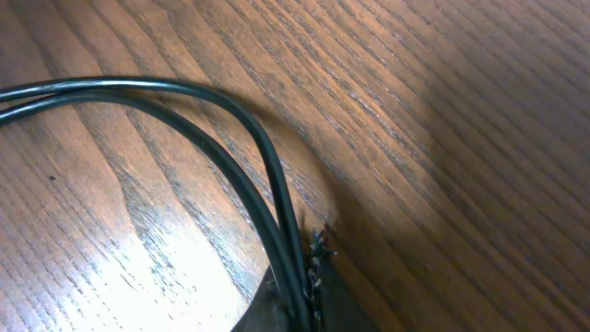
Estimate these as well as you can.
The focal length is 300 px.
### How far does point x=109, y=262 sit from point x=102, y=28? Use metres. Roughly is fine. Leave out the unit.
0.09

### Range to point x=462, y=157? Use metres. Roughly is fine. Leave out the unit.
0.10

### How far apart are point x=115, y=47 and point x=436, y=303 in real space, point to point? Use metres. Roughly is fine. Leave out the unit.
0.15

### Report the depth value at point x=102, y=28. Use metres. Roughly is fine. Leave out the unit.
0.12

